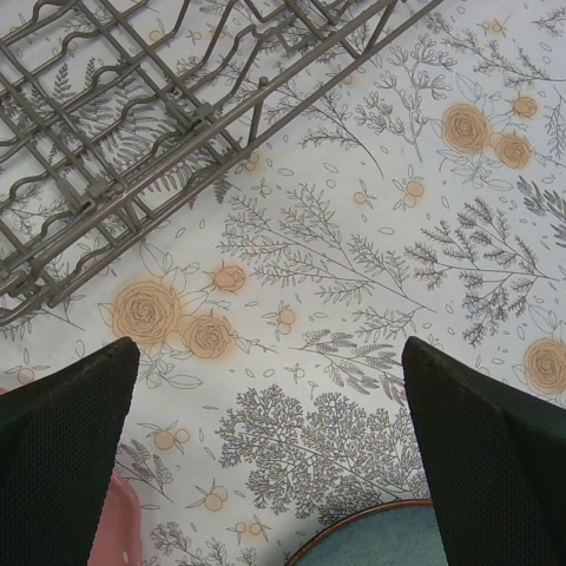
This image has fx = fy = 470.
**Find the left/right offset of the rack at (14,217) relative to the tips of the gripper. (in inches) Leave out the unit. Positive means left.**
6.2

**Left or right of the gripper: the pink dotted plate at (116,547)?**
left

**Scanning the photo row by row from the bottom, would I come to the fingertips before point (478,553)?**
no

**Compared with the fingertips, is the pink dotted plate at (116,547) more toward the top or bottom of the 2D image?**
bottom

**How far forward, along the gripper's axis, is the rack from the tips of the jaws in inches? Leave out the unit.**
5.1

